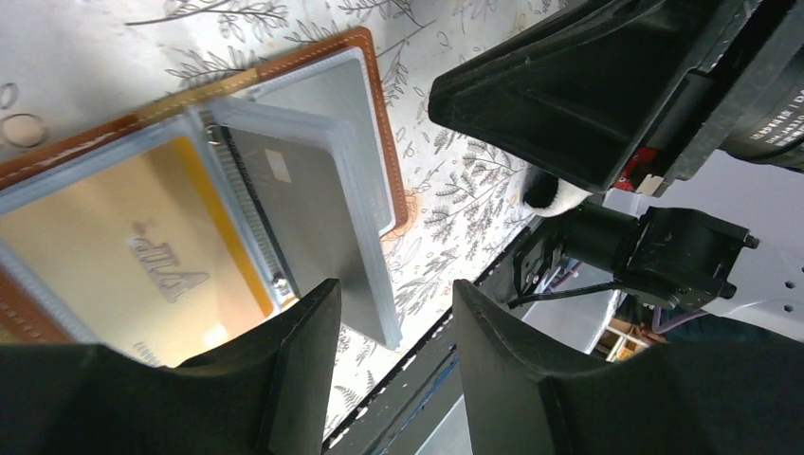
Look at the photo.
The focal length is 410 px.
Which way is the gold VIP card from the gripper, left or right?
Left.

From the camera, how far is the gold VIP card, in cm? Roughly is fine.
13 cm.

